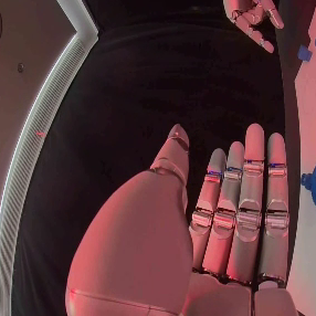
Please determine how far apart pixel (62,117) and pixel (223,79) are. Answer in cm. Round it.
117 cm
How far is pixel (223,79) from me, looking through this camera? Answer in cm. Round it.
66 cm
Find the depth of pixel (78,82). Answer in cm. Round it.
118 cm
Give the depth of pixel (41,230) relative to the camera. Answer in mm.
815 mm
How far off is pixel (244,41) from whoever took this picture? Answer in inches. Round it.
27 in
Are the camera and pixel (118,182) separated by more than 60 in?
no
